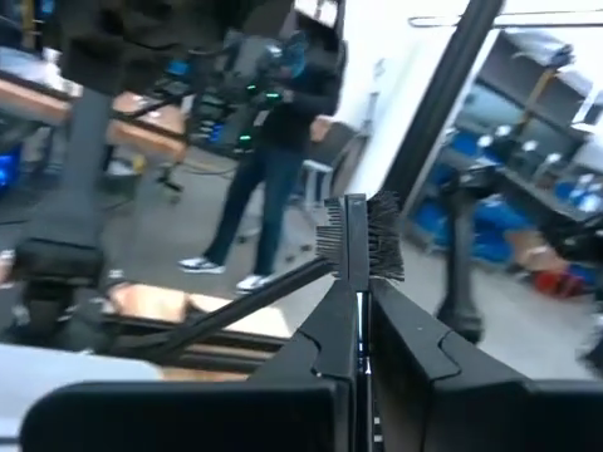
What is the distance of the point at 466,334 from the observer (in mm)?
670

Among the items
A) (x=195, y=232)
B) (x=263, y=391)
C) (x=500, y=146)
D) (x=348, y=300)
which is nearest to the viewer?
(x=263, y=391)

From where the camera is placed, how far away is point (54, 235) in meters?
0.444

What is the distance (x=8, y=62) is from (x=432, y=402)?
219.3 centimetres

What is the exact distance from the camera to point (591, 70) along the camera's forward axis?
3961 millimetres

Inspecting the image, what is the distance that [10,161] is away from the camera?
219.6 cm

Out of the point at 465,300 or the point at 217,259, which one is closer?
the point at 465,300

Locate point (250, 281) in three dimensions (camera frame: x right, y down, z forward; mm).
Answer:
(-335, 374, 2746)

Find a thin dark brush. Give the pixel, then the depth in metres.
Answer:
(359, 236), 0.102 metres

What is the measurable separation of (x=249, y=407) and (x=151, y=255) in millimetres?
2759

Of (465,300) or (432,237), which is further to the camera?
(432,237)

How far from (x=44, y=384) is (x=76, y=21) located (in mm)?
331

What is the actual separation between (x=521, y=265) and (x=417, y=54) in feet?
9.850

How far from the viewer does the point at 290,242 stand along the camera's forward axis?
3582mm

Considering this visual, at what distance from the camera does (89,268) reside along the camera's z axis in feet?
1.529

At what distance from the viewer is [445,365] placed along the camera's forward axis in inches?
2.39

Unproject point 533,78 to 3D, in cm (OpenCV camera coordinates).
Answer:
(248.5, -158.3, 419.6)

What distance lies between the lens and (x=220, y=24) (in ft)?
0.691
